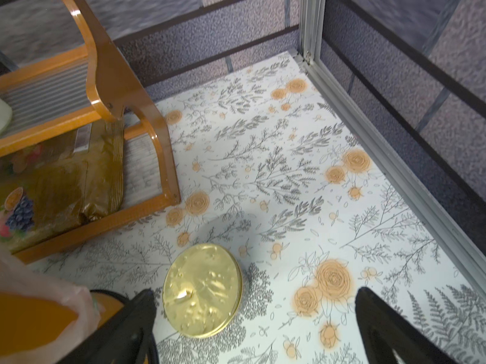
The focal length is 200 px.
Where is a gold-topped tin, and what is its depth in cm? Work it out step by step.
Location: (201, 290)
Edge pixels: (163, 284), (240, 297)
Apparent size = √((240 − 163)² + (297 − 284)²) = 78 px
True size ≈ 8.4 cm
Depth = focal length × true size ÷ apparent size = 200 × 8.4 ÷ 78 = 21.5 cm
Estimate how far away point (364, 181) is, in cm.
30.8
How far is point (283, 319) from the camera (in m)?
0.24
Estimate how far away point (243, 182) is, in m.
0.34
